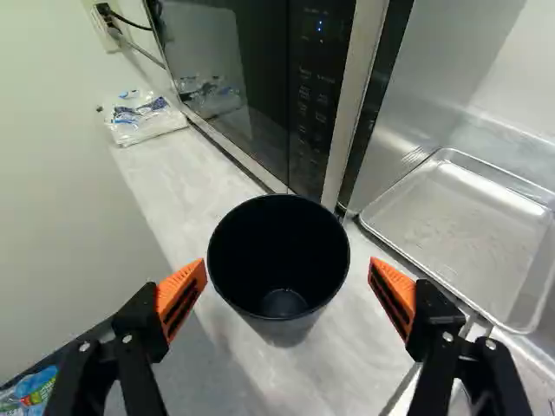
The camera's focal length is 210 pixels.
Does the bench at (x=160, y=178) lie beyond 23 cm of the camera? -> Yes
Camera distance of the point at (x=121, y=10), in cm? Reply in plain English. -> The depth at the point at (x=121, y=10) is 44.3 cm.
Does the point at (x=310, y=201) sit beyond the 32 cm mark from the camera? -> No
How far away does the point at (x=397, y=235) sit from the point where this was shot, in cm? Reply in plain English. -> The z-distance from the camera to the point at (x=397, y=235) is 32.6 cm.
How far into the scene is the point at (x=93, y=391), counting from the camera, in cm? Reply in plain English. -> The distance from the camera to the point at (x=93, y=391) comes out to 9.5 cm.
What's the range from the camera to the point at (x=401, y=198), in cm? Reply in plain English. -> The estimated depth of the point at (x=401, y=198) from the camera is 37.5 cm.
